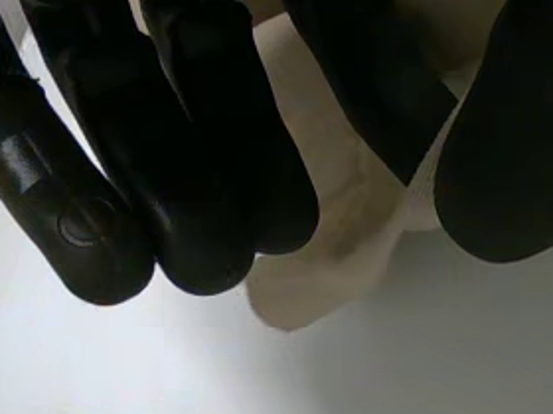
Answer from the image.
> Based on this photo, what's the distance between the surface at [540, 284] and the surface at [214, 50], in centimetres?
The distance is about 8.2 cm.
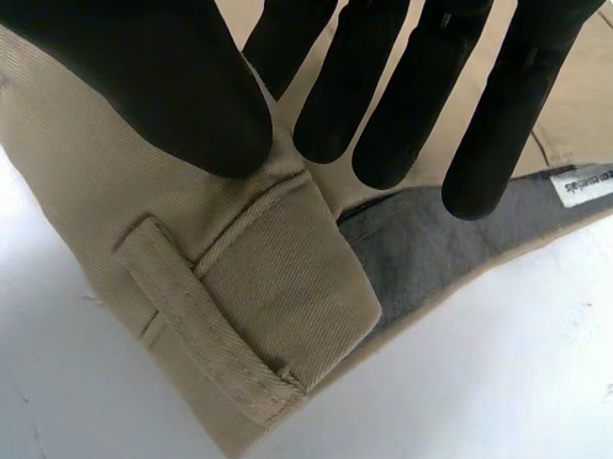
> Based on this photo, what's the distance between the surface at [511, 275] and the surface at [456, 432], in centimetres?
The distance is about 6.7 cm.
